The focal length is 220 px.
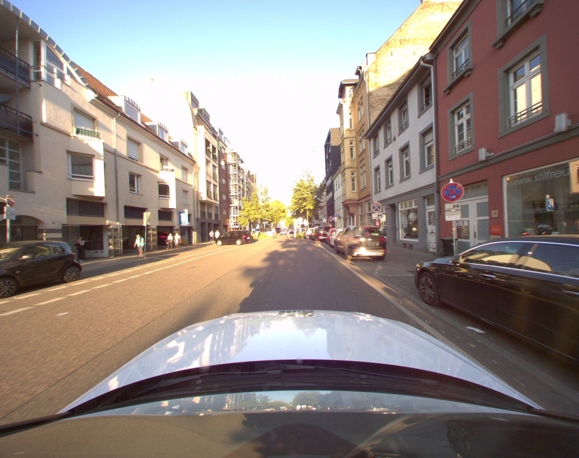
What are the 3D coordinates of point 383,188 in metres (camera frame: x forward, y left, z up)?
(17.24, -7.14, 3.10)

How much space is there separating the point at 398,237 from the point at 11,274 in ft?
61.6

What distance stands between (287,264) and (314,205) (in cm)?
2591

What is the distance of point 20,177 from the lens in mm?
11586

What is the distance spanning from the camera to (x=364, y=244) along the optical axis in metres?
9.84

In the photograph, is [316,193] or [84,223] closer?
[84,223]

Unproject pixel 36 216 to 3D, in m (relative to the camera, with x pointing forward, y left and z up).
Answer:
(10.90, 12.93, 0.56)

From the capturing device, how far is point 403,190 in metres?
13.9

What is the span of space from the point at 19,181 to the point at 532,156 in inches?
876

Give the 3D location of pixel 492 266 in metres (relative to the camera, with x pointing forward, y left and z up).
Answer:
(3.00, -2.76, -0.53)

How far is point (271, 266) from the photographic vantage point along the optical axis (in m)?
9.03

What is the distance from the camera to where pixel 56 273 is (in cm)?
738

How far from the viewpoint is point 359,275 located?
23.3 feet

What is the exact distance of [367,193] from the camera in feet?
69.5

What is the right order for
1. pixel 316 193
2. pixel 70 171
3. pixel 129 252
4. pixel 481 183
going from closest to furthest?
pixel 481 183
pixel 70 171
pixel 129 252
pixel 316 193

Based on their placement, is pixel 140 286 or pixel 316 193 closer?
pixel 140 286

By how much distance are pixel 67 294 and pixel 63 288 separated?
4.79 feet

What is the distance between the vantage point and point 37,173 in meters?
11.0

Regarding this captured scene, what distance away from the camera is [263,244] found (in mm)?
22073

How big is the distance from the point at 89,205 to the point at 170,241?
654 centimetres

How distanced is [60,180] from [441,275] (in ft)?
58.9

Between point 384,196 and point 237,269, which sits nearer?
point 237,269

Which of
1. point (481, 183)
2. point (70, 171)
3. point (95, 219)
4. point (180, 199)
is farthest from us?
point (180, 199)
